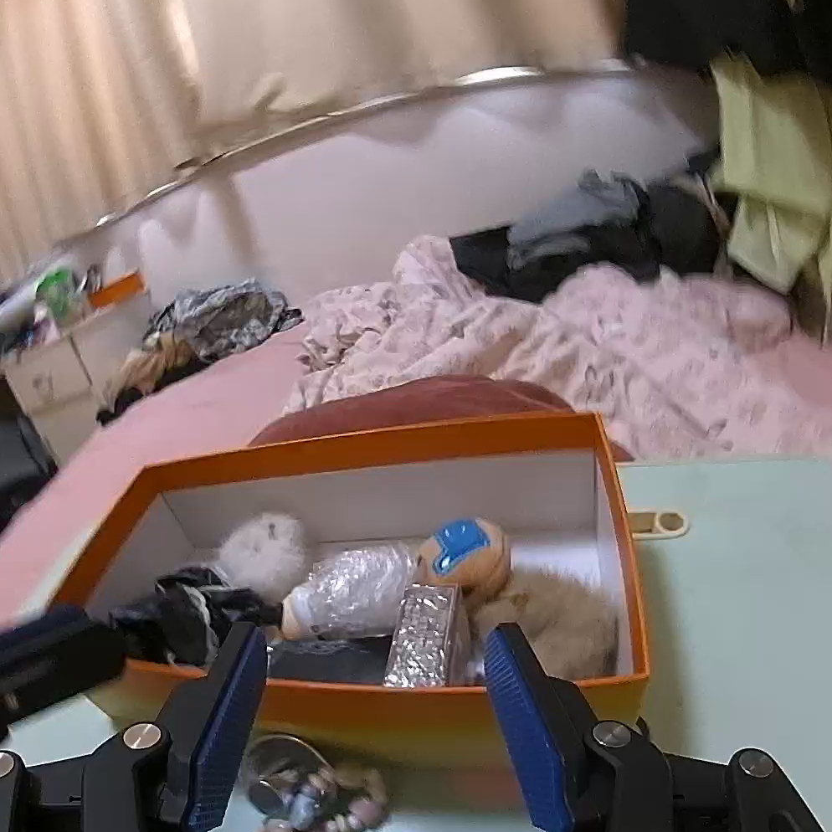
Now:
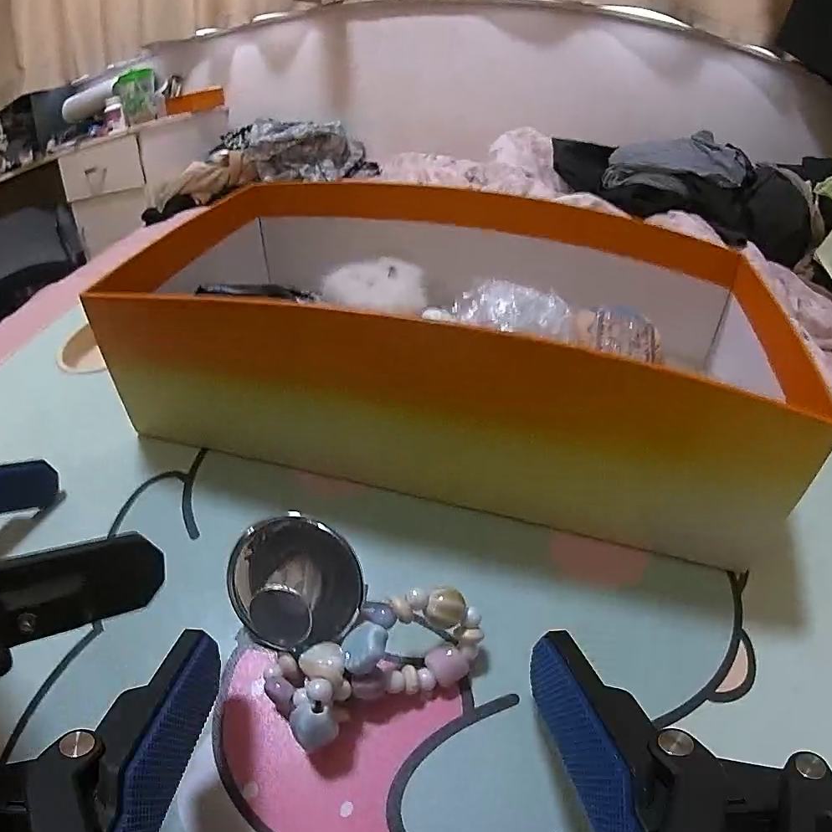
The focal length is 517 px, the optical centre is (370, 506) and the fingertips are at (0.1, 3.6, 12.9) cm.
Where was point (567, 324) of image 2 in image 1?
[402, 589]
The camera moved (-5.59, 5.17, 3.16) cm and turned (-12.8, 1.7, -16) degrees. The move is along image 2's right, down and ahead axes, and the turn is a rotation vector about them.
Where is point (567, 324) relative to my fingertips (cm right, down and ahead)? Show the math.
Match in image 1: (402, 589)
Lens distortion: too large to triangulate
Estimated depth ≈ 15.0 cm
Right of the camera ≈ 6.3 cm
Down from the camera ≈ -5.9 cm
From the fingertips = (right, down, depth) - fingertips = (6.3, -5.9, 15.0) - (0.1, 3.6, 12.9) = (6.2, -9.5, 2.1) cm
Between the fingers? no
